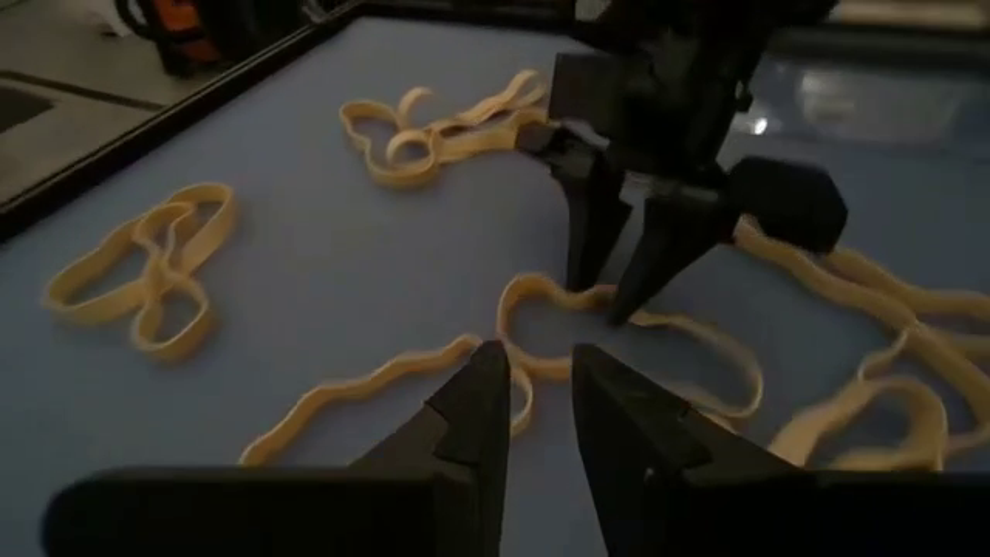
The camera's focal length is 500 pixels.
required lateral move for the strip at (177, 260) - Left
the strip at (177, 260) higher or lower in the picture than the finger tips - Higher
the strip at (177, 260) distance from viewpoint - 13.8 inches
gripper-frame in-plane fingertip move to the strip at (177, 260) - Left by 9.3 inches, down by 1.9 inches
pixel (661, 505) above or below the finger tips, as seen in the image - Below
